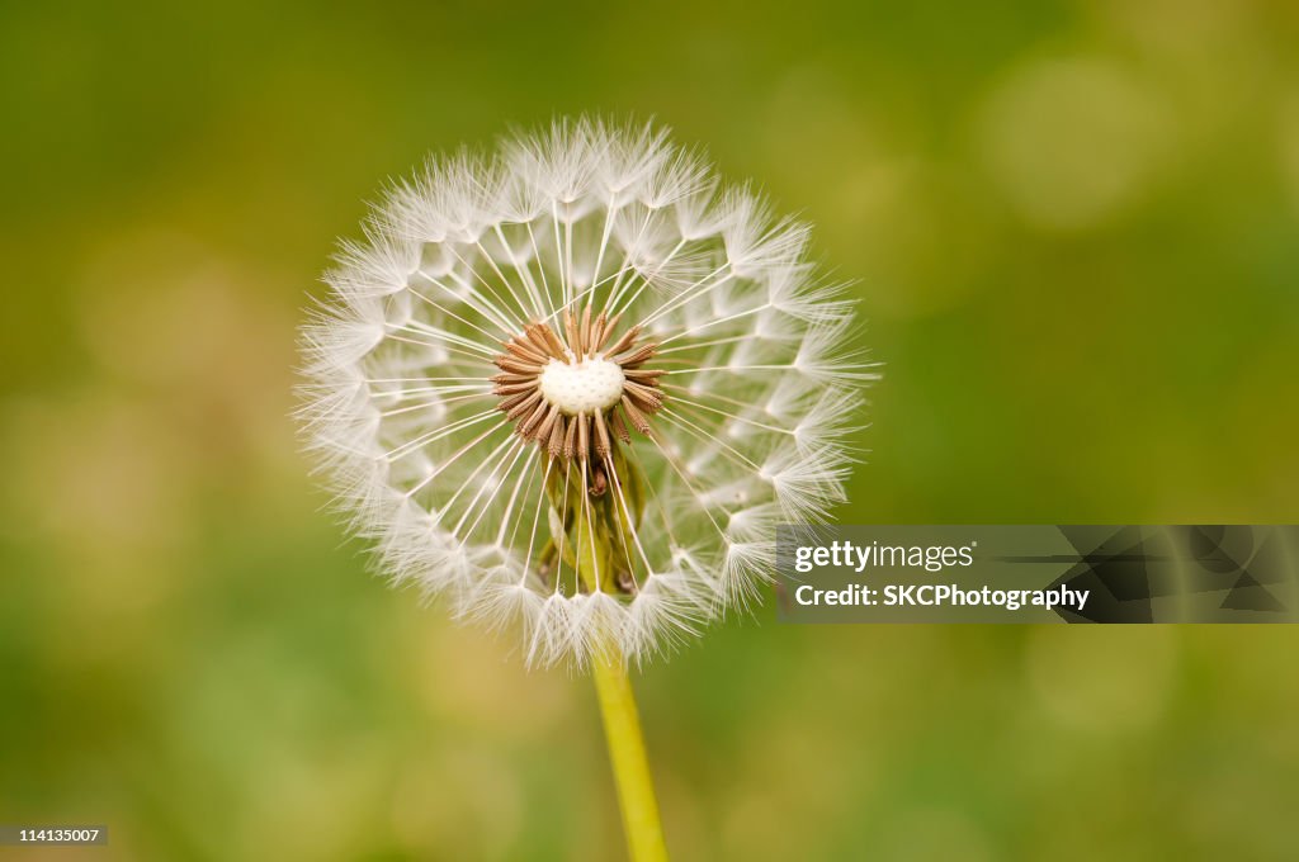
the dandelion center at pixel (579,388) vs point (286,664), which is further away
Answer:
point (286,664)
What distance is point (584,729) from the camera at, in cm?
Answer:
18.5
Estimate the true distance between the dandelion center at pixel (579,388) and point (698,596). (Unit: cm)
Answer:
2.0
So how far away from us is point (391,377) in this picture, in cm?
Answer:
14.7
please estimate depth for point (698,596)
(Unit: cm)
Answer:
13.3
